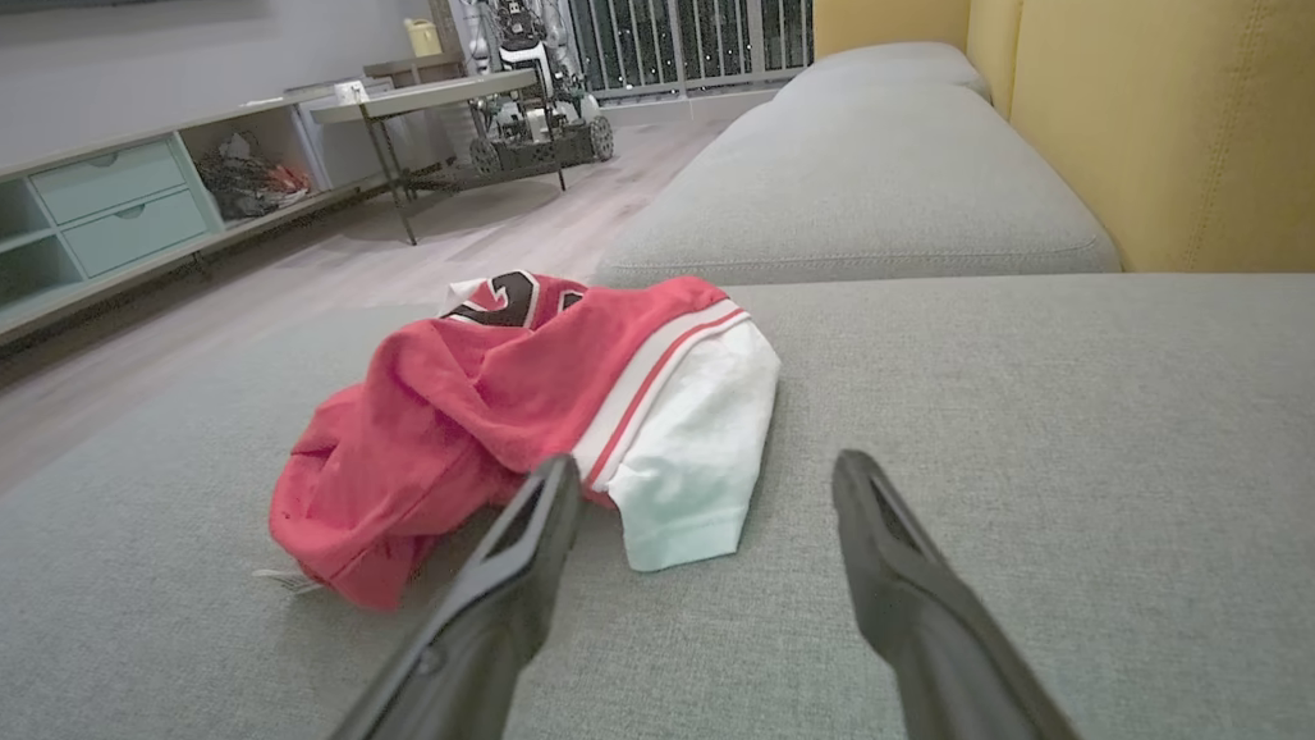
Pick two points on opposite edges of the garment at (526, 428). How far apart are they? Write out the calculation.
Real size ≈ 22.2 cm
Edge pixels: (287, 463), (773, 393)
Size in the image = √((773 - 287)² + (463 - 393)²) = 491 px
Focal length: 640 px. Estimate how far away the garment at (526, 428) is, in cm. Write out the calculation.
Distance = focal length × real size / size in the image = 640 × 22.2 / 491 = 28.9 cm
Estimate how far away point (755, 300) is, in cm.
46.8
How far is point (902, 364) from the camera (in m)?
0.35
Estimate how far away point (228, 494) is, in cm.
34.1
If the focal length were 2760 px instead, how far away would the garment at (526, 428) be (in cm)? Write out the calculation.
Distance = focal length × real size / size in the image = 2760 × 22.2 / 491 = 124.8 cm
